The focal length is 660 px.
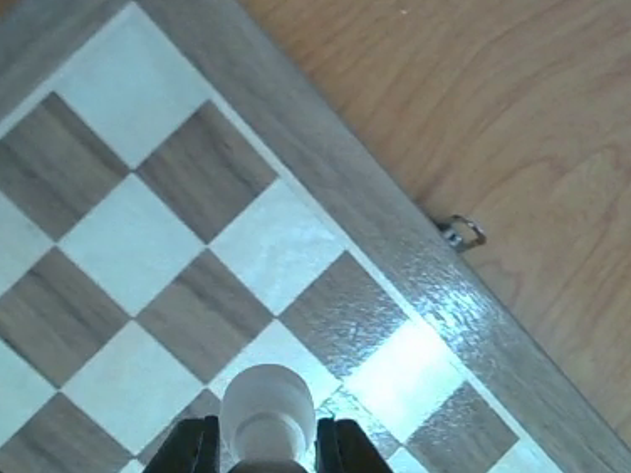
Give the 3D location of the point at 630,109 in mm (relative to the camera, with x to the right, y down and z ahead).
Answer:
(117, -47, 251)

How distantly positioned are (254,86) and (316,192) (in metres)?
0.04

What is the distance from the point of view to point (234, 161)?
190 mm

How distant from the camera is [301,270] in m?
0.20

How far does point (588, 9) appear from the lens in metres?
0.24

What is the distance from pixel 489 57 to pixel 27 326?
0.17 metres

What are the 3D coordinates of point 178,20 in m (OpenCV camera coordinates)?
(-0.038, -0.060, 0.180)

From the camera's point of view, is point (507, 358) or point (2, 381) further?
point (507, 358)

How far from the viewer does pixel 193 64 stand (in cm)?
18.3

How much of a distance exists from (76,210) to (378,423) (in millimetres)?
115

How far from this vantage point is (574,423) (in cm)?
23.4

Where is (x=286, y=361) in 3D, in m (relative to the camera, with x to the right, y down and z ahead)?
(-0.009, 0.038, 0.202)

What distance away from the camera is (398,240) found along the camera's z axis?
0.21 metres

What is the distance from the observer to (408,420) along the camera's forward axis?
217 mm

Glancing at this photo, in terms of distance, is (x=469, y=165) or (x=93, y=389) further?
(x=469, y=165)

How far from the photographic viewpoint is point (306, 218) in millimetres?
198

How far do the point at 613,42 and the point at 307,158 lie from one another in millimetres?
130

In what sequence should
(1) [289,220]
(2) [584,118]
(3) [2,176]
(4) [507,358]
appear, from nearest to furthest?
(3) [2,176] < (1) [289,220] < (4) [507,358] < (2) [584,118]

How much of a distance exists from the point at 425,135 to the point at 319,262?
0.210 ft

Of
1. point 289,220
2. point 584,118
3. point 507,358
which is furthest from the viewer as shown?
point 584,118

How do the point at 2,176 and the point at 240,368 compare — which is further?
the point at 240,368

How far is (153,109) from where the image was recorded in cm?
18.2
